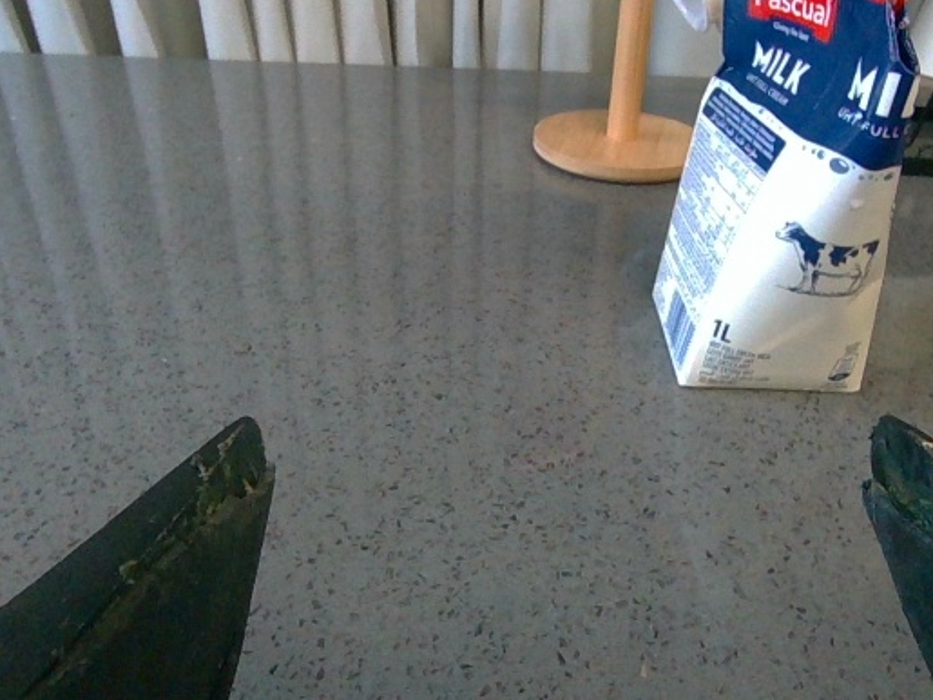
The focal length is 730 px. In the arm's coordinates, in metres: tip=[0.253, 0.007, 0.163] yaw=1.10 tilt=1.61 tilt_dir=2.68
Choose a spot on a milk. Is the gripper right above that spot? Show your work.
Milk: at (799, 138)
Where the gripper would land: below the image
Gap right in the image: about 0.093 m
Gap up in the image: about 0.152 m
Image right, in the arm's axes = (cos(yaw), sin(yaw)) = (cos(1.10), sin(1.10)) = (0.454, 0.891)
Image up, in the arm's axes = (-sin(yaw), cos(yaw)) = (-0.891, 0.454)
Move = gap right * image right + gap up * image up = 0.093 * (0.454, 0.891) + 0.152 * (-0.891, 0.454) = (-0.093, 0.152) m
Goal = tip + move = (0.253, 0.007) + (-0.093, 0.152) = (0.160, 0.159) m
Distance to move = sqrt((-0.093)^2 + 0.152^2) = 0.178 m
Lined up (within 0.02 m)? 0.178 >= 0.02, so no
